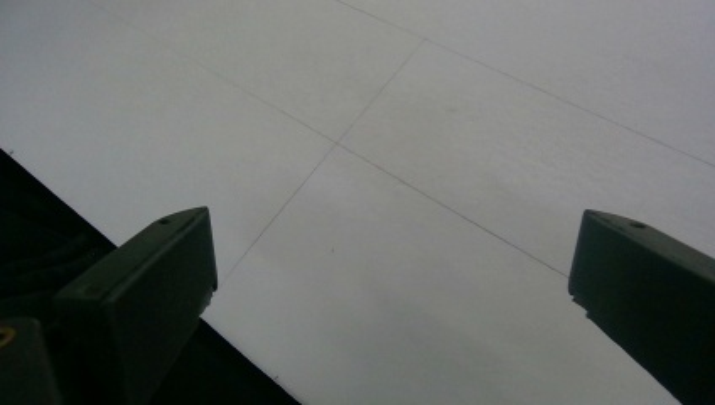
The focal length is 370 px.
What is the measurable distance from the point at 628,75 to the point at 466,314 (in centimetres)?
17.0

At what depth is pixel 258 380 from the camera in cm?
15.8

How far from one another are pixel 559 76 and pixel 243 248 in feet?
0.66

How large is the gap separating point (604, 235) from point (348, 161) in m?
0.13

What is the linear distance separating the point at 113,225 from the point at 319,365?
0.422ft

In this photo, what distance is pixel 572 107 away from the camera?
20.3 centimetres

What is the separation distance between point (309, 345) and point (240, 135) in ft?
0.39

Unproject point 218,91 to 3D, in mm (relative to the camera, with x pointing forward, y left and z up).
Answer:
(221, 84, 67)

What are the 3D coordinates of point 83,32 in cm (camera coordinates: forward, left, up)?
(24.8, 18.6, 11.5)

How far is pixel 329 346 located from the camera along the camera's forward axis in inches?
6.32

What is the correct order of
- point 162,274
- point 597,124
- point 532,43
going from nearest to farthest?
point 162,274, point 597,124, point 532,43

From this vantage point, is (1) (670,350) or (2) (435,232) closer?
(1) (670,350)

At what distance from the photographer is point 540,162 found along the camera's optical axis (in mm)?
190

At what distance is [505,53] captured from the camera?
0.726 ft

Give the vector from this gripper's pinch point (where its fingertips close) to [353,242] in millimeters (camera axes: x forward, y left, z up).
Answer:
(67, 11, -13)

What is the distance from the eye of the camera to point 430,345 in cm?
15.9

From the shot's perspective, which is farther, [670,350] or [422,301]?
[422,301]

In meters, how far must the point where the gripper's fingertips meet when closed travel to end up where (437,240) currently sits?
0.07

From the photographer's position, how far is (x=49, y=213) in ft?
0.64

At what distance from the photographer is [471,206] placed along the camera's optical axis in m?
0.18

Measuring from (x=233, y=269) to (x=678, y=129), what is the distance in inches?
9.54

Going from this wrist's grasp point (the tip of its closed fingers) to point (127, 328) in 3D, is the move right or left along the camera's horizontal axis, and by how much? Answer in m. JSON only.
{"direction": "left", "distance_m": 0.045}

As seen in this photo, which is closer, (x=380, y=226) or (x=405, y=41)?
(x=380, y=226)

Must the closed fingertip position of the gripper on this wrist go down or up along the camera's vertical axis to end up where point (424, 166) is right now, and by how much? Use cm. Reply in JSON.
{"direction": "up", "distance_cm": 2.5}

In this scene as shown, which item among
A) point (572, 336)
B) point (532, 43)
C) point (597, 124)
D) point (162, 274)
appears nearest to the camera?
point (162, 274)

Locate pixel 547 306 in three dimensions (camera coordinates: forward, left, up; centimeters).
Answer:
(16.2, -8.5, -4.6)

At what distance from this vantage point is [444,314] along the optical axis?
16.3 centimetres
